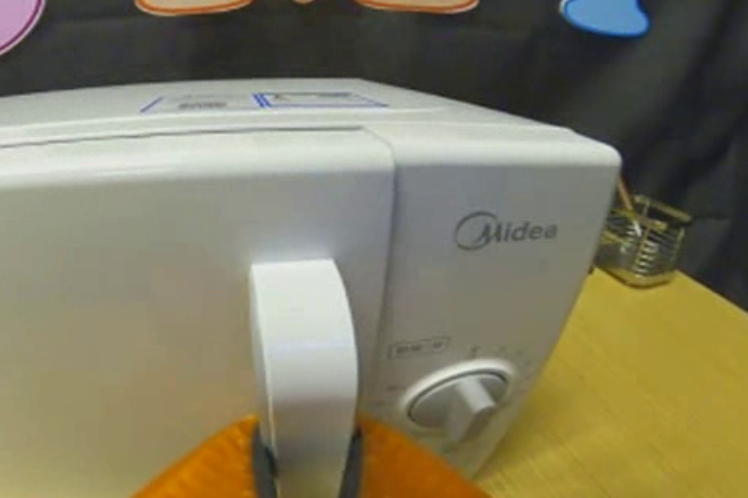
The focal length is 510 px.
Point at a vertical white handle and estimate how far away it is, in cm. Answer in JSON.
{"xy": [304, 358], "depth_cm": 11.6}
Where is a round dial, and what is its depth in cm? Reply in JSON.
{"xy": [461, 398], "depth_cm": 16.6}
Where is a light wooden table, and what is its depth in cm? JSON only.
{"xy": [721, 406], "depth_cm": 29.5}
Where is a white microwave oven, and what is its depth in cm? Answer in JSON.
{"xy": [48, 294], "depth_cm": 13.1}
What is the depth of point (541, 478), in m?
0.260
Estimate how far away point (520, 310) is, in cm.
16.2
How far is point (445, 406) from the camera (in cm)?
17.1
